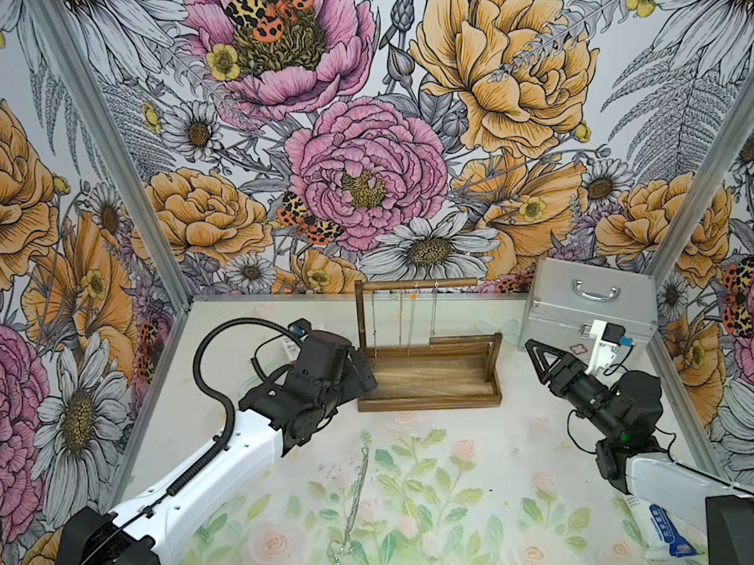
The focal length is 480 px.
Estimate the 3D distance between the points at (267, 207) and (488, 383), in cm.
62.5
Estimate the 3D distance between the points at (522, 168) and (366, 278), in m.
0.456
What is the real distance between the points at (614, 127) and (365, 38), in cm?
49.9
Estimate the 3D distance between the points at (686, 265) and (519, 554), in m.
0.758
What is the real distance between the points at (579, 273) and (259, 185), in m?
0.720
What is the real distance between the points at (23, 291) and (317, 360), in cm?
49.4
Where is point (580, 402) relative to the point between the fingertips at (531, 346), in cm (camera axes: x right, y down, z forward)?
5.3, 8.7, -8.3
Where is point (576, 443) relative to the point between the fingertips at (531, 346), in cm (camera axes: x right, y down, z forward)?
5.4, 15.6, -6.5
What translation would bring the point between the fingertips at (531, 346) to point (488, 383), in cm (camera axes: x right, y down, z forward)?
-3.3, 8.4, 22.0
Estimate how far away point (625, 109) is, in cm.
91.3
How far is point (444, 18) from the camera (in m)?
0.804
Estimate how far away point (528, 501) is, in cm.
90.5
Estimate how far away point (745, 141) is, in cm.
92.5
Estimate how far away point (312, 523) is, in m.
0.878
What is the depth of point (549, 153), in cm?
98.7
